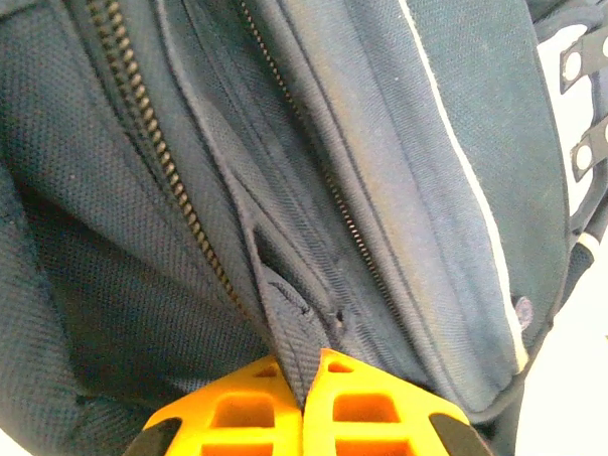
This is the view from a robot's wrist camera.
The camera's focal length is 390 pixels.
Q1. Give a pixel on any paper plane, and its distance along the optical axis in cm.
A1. Not found

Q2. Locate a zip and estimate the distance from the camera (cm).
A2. 151,137, 6cm

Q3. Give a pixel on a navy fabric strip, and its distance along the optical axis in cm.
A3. 282,318, 7cm

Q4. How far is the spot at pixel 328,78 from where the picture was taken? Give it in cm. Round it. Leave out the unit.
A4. 8

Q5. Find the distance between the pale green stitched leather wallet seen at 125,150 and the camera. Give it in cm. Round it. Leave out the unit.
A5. Pale green stitched leather wallet not found

